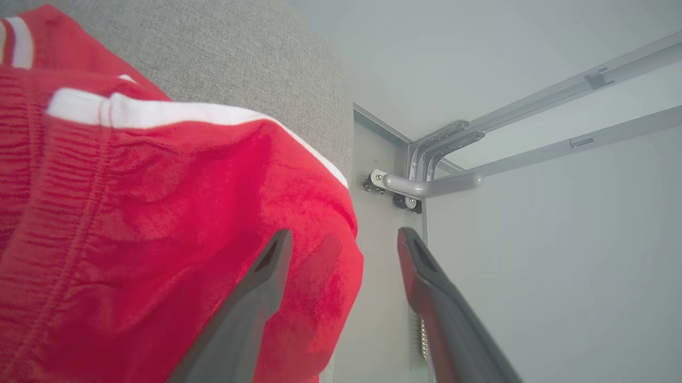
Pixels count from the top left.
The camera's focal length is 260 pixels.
Operator: What is the direct line distance between the spot at pixel <297, 58> and the spot at pixel <185, 69> (centimetres)?
Robot: About 10.0 cm.
Operator: Would you say the spot at pixel <185, 69> or the spot at pixel <421, 28> is farther from the camera?
Robot: The spot at pixel <421, 28>.
Operator: Check the photo: how much farther is the spot at pixel <425, 149> than the spot at pixel <463, 119> (centimetres)?
Robot: About 11.9 cm.
Operator: Are the camera and the spot at pixel <408, 70> less than 20 cm apart? Return a boolean.
Robot: False
Operator: Camera-to-spot at pixel <283, 119> range (centimetres)?
Robot: About 21.0 cm.
